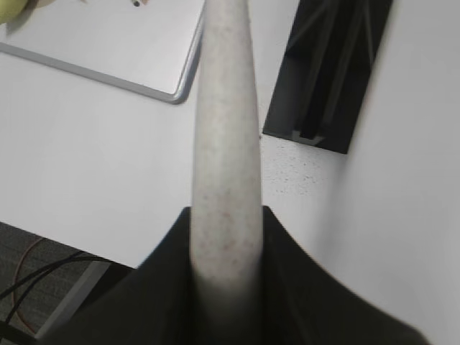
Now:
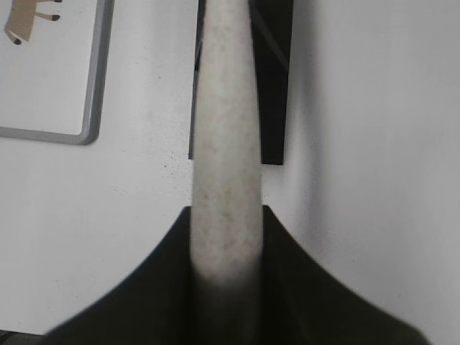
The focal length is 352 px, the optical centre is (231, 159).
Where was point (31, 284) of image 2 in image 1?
[107, 212]
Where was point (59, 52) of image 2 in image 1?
[169, 20]
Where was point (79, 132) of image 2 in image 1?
[173, 92]
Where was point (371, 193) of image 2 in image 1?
[426, 196]
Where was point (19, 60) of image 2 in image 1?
[134, 20]
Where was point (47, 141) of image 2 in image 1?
[143, 95]
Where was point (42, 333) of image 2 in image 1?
[108, 256]
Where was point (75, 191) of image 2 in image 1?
[158, 141]
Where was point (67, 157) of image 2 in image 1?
[157, 111]
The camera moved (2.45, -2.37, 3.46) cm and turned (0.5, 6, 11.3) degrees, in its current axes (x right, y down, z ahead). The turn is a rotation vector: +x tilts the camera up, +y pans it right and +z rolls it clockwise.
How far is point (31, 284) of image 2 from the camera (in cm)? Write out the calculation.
Match in image 1: (107, 212)
Lens distortion: small
Without the rotation = (107, 212) rotated by (-0.5, -6, -11.3) degrees = (78, 245)
Parallax in x = 78 - 31 = 47 px
Pixels from centre = 78 - 231 = -153 px
Depth = (focal length × move right - pixels from centre × move ahead) / parallax = (352 × 2.45 - (-153) × 3.46) / 47 = (862.4 - (-529.38)) / 47 = 1391.78 / 47 = 29.6 cm
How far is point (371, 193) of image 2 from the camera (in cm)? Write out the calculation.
Match in image 1: (426, 196)
Lens distortion: small
Without the rotation = (426, 196) rotated by (-0.5, -6, -11.3) degrees = (384, 164)
Parallax in y = 164 - 193 = -29 px
Pixels from centre = 164 - 159 = 5 px
Depth = (focal length × move down - pixels from centre × move ahead) / parallax = (352 × (-2.37) - 5 × 3.46) / (-29) = (-834.24 - 17.3) / (-29) = -851.54 / (-29) = 29.4 cm
